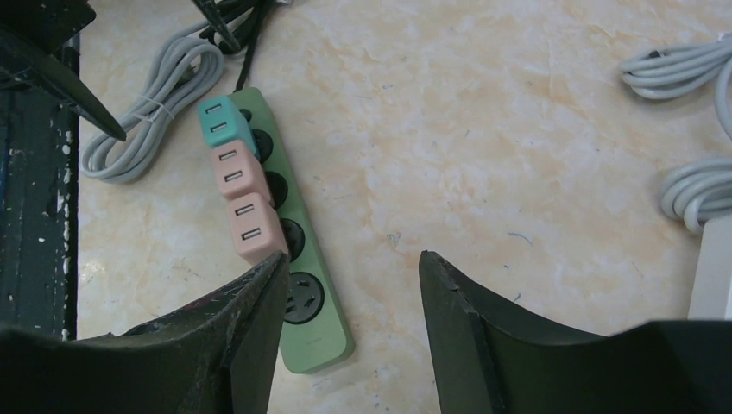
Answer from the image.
the teal plug left-right offset: Left: 9.8 centimeters.
range to the white power strip @ column 709, row 306 from gripper tips: 23.8 centimeters.
lateral gap to the round socket @ column 306, row 297: Left: 3.8 centimeters.
